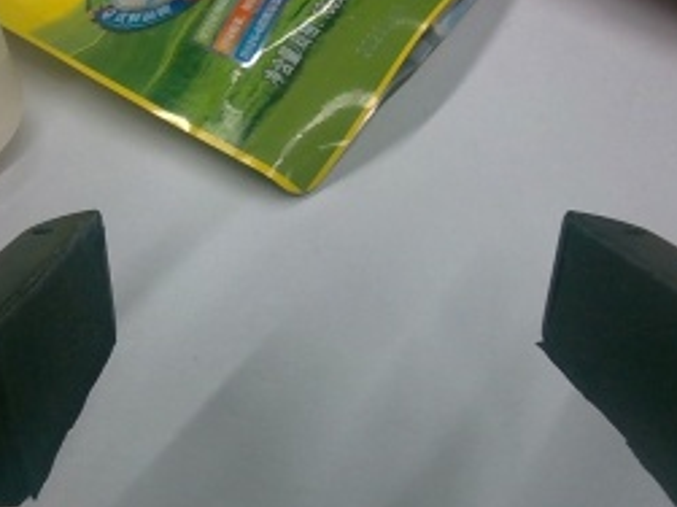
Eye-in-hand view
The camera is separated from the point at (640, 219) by 6.1 inches.
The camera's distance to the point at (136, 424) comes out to 4.6 inches.
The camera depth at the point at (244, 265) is 5.4 inches.
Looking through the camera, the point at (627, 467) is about 4.7 inches away.
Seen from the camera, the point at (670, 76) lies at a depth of 7.3 inches.
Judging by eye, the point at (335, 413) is 4.7 inches from the camera.
